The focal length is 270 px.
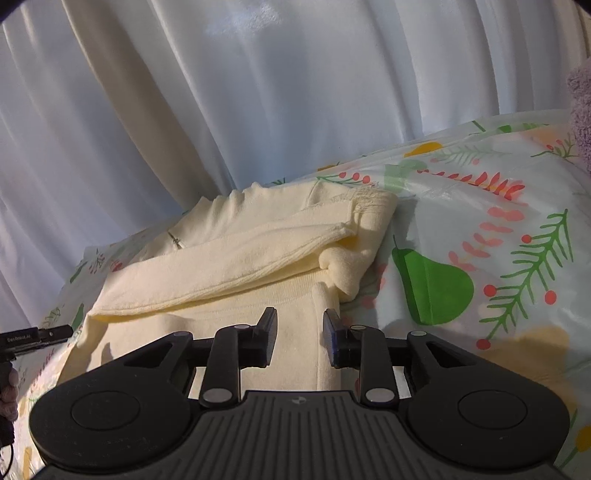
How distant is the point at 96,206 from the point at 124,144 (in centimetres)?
22.0

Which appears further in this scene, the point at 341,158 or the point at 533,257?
the point at 341,158

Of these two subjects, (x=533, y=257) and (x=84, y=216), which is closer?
(x=533, y=257)

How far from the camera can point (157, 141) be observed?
17.25 inches

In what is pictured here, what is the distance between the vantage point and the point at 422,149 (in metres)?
0.362

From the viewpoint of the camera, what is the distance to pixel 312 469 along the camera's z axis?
0.121 feet

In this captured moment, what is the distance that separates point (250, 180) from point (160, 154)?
18.5cm

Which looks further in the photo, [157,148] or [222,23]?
[157,148]

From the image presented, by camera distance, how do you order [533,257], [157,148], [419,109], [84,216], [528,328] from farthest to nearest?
1. [84,216]
2. [157,148]
3. [419,109]
4. [533,257]
5. [528,328]

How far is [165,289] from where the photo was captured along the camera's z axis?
0.304 metres

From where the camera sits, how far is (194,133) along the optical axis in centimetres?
43.9

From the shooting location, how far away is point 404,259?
0.714ft

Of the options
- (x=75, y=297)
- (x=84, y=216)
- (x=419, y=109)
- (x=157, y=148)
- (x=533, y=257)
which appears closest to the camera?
(x=533, y=257)

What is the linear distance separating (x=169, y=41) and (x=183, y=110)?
5.20 inches

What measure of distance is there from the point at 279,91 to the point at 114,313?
407 millimetres

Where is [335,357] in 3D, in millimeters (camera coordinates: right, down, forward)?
(13, 38, 93)

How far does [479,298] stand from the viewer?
0.161m

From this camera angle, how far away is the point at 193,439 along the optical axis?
41mm

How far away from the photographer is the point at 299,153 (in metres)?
0.465

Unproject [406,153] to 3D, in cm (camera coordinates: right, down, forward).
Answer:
(16.0, -14.7, 37.7)

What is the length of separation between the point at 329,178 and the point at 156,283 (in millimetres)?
272

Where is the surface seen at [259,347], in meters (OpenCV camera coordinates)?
(-0.014, 0.034, 0.092)

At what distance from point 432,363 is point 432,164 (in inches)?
11.64
